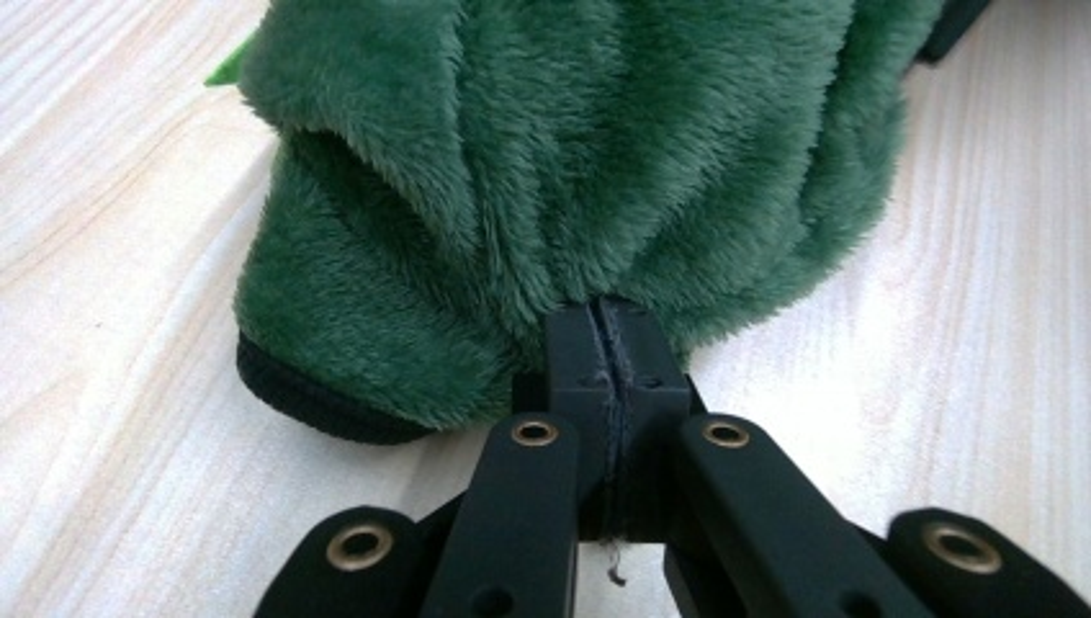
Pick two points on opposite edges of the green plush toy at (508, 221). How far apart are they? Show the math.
Real size ≈ 9.8 cm
Endpoints: (263, 221), (870, 221)
Apparent size = 870 - 263 = 607 px
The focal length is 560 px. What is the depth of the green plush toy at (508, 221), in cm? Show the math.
Distance from the camera = focal length × real size / apparent size = 560 × 9.8 / 607 = 9.0 cm
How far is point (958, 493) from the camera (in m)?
0.123
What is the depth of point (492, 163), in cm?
9.3
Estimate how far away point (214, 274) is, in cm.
13.0
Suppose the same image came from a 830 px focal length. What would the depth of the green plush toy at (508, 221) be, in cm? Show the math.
Distance from the camera = focal length × real size / apparent size = 830 × 9.8 / 607 = 13.4 cm
